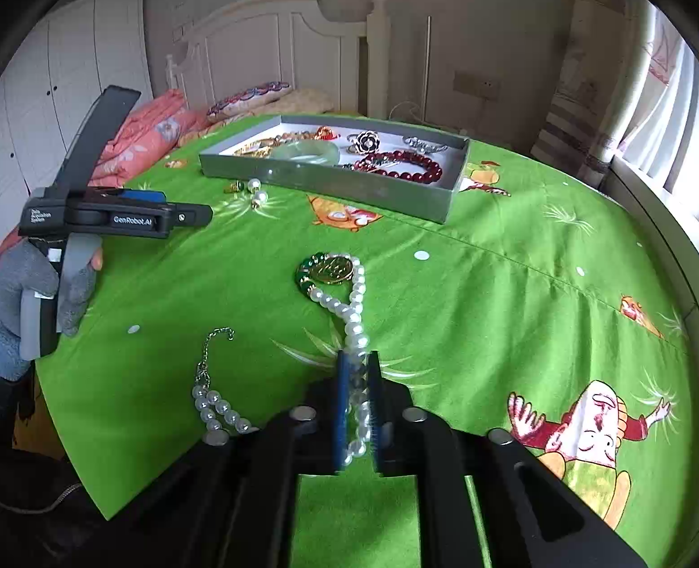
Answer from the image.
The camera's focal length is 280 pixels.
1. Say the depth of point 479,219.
Its depth is about 21.6 cm.
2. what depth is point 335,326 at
15.0 cm or so.
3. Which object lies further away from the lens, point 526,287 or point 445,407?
point 526,287
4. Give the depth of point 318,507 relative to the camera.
About 8.7 cm.
